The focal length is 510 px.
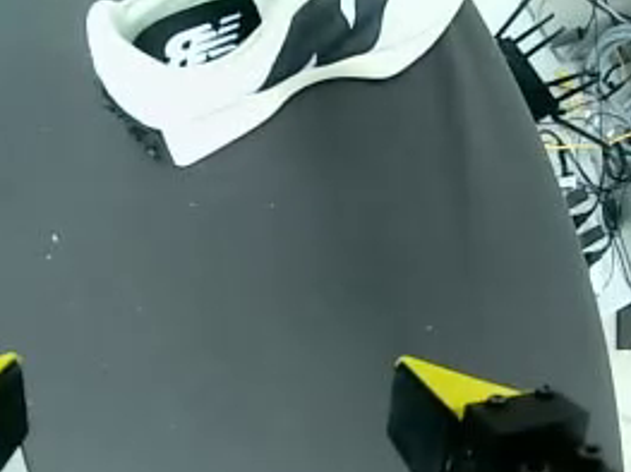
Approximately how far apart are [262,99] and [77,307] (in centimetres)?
18.7

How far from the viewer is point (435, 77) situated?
1.130ft

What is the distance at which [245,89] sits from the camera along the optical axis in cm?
28.2

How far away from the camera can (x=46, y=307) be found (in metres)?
0.31

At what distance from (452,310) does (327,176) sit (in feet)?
0.39

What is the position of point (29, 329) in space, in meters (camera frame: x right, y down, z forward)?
(-0.193, 0.069, 0.306)

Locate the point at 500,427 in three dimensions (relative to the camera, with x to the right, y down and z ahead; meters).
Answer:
(0.031, 0.031, 0.073)

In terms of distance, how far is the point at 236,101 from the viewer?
0.29 meters

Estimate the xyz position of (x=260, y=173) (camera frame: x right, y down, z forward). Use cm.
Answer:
(-3.6, -4.1, 32.9)

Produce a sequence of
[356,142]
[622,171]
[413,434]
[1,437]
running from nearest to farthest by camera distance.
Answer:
[1,437]
[413,434]
[356,142]
[622,171]

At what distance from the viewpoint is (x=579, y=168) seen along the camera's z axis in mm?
973

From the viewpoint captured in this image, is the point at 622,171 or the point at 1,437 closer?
the point at 1,437

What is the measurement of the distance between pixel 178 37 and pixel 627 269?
101.2cm

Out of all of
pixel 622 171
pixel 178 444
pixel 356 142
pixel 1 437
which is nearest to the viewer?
pixel 1 437

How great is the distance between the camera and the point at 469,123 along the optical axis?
339 millimetres

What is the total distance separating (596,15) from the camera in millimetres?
855

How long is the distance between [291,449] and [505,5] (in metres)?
1.24

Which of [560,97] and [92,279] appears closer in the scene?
[92,279]

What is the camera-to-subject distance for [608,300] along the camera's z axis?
92.9 centimetres

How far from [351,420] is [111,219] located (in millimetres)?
206

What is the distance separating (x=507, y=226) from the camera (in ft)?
1.07

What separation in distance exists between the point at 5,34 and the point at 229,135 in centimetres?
23.0

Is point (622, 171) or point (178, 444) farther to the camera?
point (622, 171)
